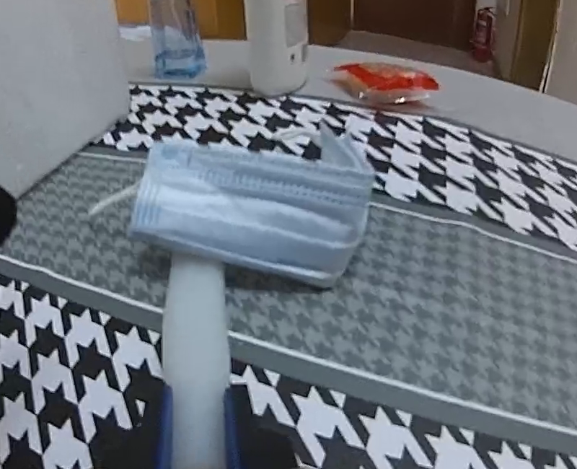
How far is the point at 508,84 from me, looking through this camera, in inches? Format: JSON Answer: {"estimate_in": 16.5}
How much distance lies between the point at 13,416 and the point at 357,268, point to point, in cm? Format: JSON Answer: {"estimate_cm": 15.3}
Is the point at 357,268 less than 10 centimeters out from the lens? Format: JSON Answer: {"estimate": false}
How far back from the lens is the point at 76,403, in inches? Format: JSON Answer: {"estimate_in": 5.3}
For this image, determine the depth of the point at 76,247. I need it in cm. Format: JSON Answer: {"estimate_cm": 20.0}
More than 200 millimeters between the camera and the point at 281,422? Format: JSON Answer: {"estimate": false}
